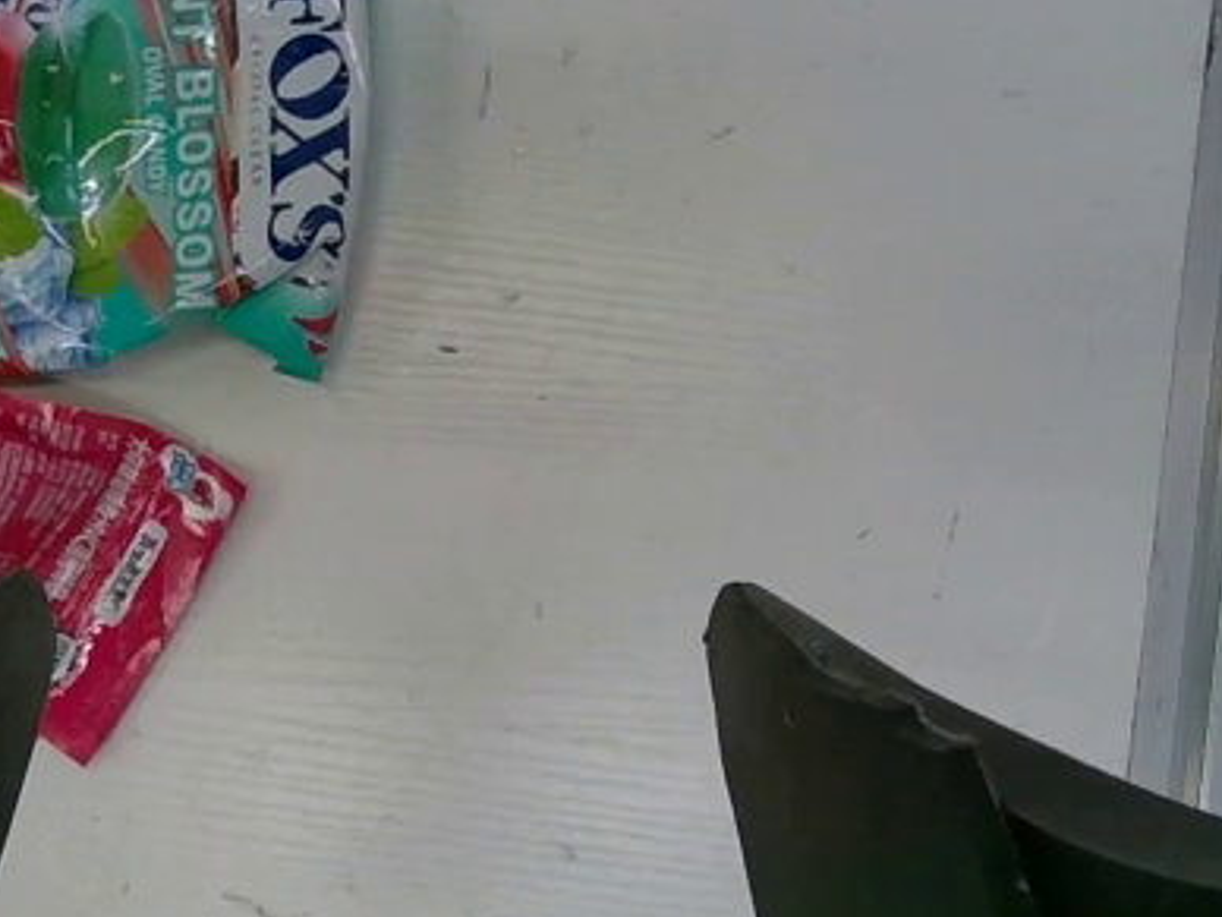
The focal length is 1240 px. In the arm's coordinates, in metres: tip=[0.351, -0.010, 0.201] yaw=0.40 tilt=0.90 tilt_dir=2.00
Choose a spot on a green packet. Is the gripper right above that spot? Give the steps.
Green packet: pixel (89, 105)
Where the gripper would land: (432, 539)
Error right in the picture ≈ -0.085 m
Error up in the picture ≈ 0.108 m
Picture right, in the arm's axes = (cos(yaw), sin(yaw)) = (cos(0.40), sin(0.40)) = (0.921, 0.389)
Picture up, in the arm's axes = (-sin(yaw), cos(yaw)) = (-0.389, 0.921)
Move = error right · picture right + error up · picture up = -0.085 · (0.921, 0.389) + 0.108 · (-0.389, 0.921) = (-0.120, 0.066) m
Goal = tip + move = (0.351, -0.010) + (-0.120, 0.066) = (0.231, 0.056) m
Distance to move = √((-0.120)² + 0.066²) = 0.137 m
Lined up (within 0.02 m)? 0.137 ≥ 0.02, so no
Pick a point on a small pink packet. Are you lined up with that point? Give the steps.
Small pink packet: pixel (89, 499)
Where the gripper would land: (432, 539)
Error right in the picture ≈ -0.090 m
Error up in the picture ≈ 0.010 m
Picture right, in the arm's axes = (cos(yaw), sin(yaw)) = (cos(0.40), sin(0.40)) = (0.921, 0.389)
Picture up, in the arm's axes = (-sin(yaw), cos(yaw)) = (-0.389, 0.921)
Move = error right · picture right + error up · picture up = -0.090 · (0.921, 0.389) + 0.010 · (-0.389, 0.921) = (-0.087, -0.026) m
Goal = tip + move = (0.351, -0.010) + (-0.087, -0.026) = (0.264, -0.036) m
Distance to move = √((-0.087)² + (-0.026)²) = 0.091 m
Lined up (within 0.02 m)? 0.091 ≥ 0.02, so no
